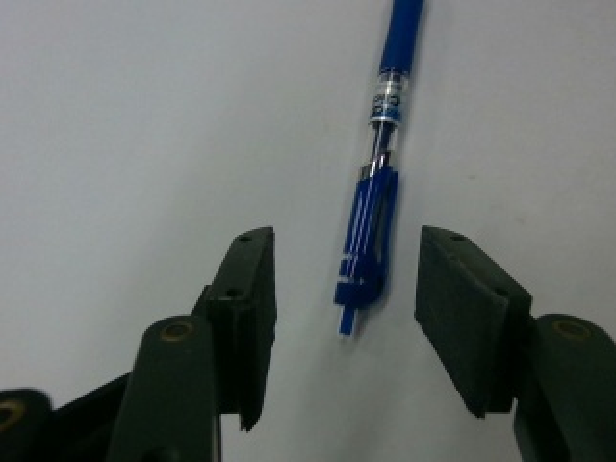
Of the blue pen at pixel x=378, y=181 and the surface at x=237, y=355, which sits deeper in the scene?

Farther: the blue pen at pixel x=378, y=181

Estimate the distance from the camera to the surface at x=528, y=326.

Roughly 7.0 centimetres.

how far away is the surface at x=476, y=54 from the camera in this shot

Roughly 15.8 centimetres.

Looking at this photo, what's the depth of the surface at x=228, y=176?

17.8 centimetres or so.

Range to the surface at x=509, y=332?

It's roughly 7.1 centimetres from the lens.

